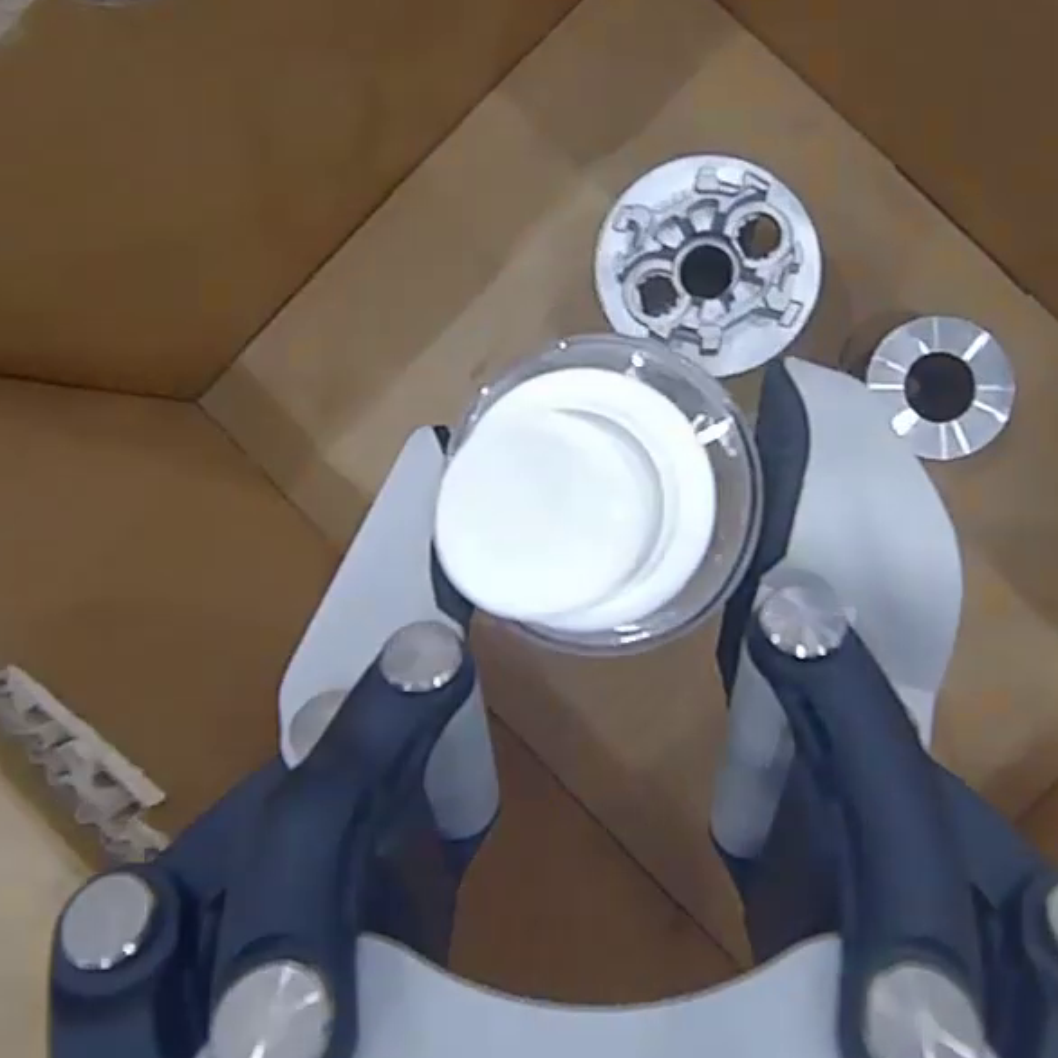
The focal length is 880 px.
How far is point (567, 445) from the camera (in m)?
0.097
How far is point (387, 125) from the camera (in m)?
0.264
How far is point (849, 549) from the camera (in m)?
0.096
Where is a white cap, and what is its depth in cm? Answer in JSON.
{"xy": [571, 517], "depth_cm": 9.6}
